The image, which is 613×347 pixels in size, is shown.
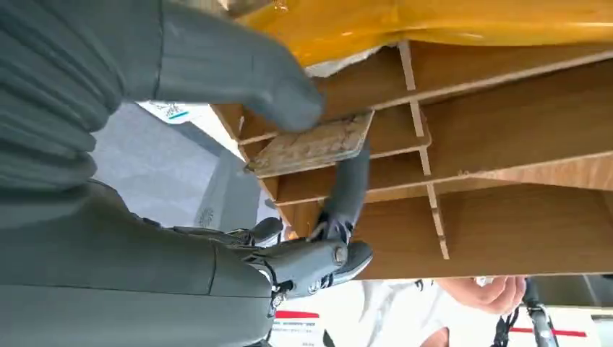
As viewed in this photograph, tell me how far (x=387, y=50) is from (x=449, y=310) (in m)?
0.748

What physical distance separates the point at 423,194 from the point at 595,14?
0.153 metres

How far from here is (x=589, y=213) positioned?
0.198 meters

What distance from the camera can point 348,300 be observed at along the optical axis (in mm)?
680

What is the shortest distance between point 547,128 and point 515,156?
2.1 centimetres

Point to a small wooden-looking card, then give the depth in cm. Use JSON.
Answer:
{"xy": [312, 144], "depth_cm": 14.0}

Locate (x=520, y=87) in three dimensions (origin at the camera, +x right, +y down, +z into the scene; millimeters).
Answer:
(119, -49, 172)

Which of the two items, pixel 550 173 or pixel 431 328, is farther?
pixel 431 328

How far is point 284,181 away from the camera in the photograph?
219 mm

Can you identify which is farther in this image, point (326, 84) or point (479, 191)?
point (479, 191)

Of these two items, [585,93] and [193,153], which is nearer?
[585,93]

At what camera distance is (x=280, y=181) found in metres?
0.221

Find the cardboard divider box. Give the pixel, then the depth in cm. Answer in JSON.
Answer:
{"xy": [506, 166], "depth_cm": 15.7}

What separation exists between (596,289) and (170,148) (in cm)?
271.9

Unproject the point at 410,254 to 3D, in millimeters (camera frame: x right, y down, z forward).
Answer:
(77, 59, 233)

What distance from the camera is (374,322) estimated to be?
0.689 meters

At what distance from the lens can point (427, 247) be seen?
230 millimetres

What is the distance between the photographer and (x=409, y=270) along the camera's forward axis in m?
0.228

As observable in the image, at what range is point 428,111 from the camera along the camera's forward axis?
19.2cm
